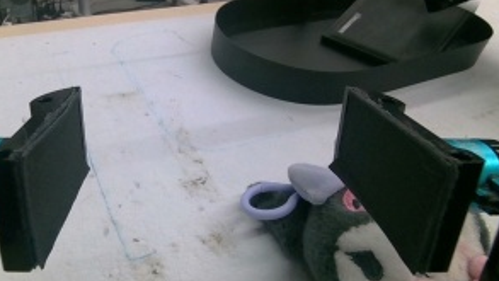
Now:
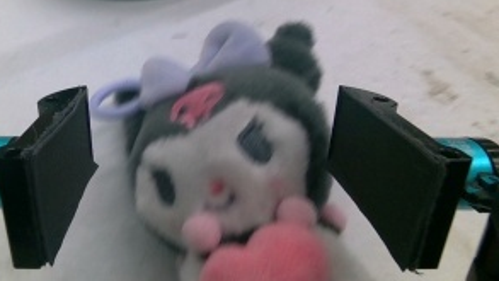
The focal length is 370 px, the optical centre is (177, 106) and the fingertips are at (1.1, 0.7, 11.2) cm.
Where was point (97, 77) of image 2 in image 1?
[286, 157]
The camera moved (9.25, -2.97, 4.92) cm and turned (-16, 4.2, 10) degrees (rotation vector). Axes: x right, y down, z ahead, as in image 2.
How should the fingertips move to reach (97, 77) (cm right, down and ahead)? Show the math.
Match in image 1: (286, 157)
Lens distortion: small
Corrected for the turn = (286, 157) rotated by (16, -4.2, -10) degrees = (256, 36)
Parallax in x = 256 - 97 = 159 px
Pixels from centre = 256 - 177 = 79 px
Depth = (focal length * move right - pixels from centre * move ahead) / parallax = (370 * 9.25 - 79 * 4.92) / 159 = (3422.5 - 388.68) / 159 = 3033.82 / 159 = 19.1 cm
Right of the camera = (x - centre x) * depth / focal length = (97 - 177) * 19.1 / 370 = -4.1 cm
Down from the camera = (y - centre y) * depth / focal length = (77 - 106) * 19.1 / 370 = -1.5 cm
Offset = (right, down, depth) - fingertips = (-4.1, -1.5, 19.1) - (1.1, 0.7, 11.2) = (-5.2, -2.2, 7.9) cm
Would the fingertips close on that exact spot? no
